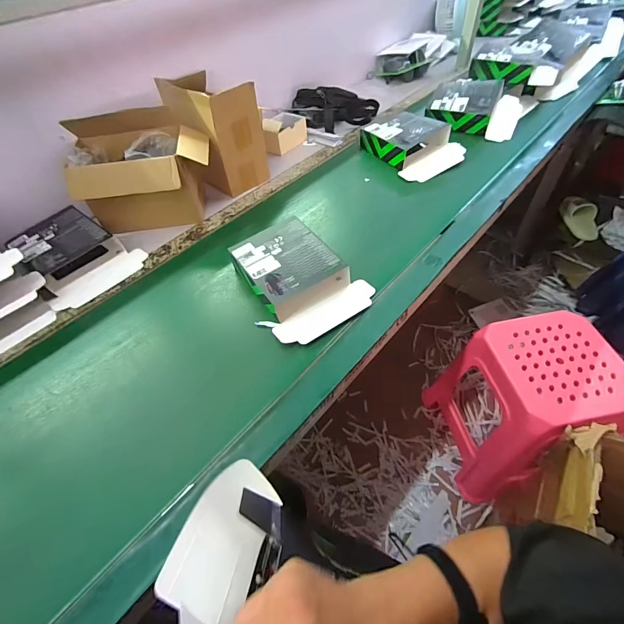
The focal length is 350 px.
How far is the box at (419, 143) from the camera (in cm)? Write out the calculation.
Edge pixels: (362, 147), (464, 147)
Physical span ≈ 27.8 cm
Span in the image = 464 - 362 = 102 px
Depth = focal length × physical span / span in the image = 350 × 27.8 / 102 = 95.4 cm
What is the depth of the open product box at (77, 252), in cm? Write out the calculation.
Edge pixels: (51, 308), (143, 250)
Physical span ≈ 23.3 cm
Span in the image = √((143 - 51)² + (308 - 250)²) = 109 px
Depth = focal length × physical span / span in the image = 350 × 23.3 / 109 = 74.8 cm
